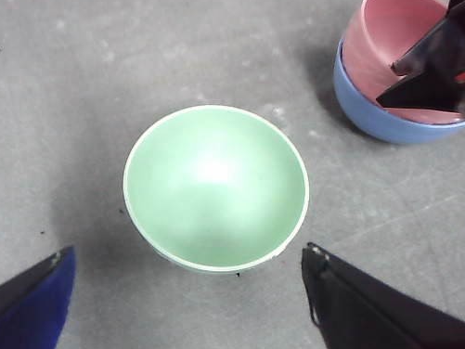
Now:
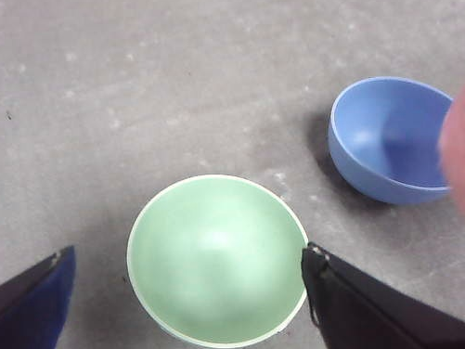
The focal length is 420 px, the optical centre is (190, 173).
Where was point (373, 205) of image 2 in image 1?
[372, 141]
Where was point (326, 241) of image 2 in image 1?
[324, 175]
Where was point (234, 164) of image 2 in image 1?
[232, 99]
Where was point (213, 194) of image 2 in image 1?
[210, 126]
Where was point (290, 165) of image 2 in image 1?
[290, 100]
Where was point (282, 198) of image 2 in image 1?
[282, 130]
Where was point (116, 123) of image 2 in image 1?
[110, 56]
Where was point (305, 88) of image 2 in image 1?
[308, 21]
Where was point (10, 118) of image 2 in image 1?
[0, 49]
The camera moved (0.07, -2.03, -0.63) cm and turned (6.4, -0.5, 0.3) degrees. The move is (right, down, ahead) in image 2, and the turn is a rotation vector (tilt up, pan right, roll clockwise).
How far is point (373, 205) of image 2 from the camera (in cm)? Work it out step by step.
Same point in image 1: (372, 141)
Lens distortion: small
Corrected for the turn = (372, 141) rotated by (-6.4, 0.5, -0.3) degrees = (376, 187)
Disparity in y = 187 - 205 = -18 px
Pixels from centre = 187 - 173 = 14 px
Depth = (focal length · move down - pixels from centre · move ahead) / disparity = (420 · (-2.03) - 14 · (-0.63)) / (-18) = (-852.6 - (-8.82)) / (-18) = -843.78 / (-18) = 46.9 cm
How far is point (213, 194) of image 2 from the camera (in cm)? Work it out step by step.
Same point in image 1: (210, 126)
Lens distortion: small
Corrected for the turn = (210, 126) rotated by (-6.4, 0.5, -0.3) degrees = (213, 173)
Disparity in y = 173 - 194 = -21 px
Pixels from centre = 173 - 173 = 0 px
Depth = (focal length · move down - pixels from centre · move ahead) / disparity = (420 · (-2.03) - 0 · (-0.63)) / (-21) = (-852.6 - 0) / (-21) = -852.6 / (-21) = 40.6 cm
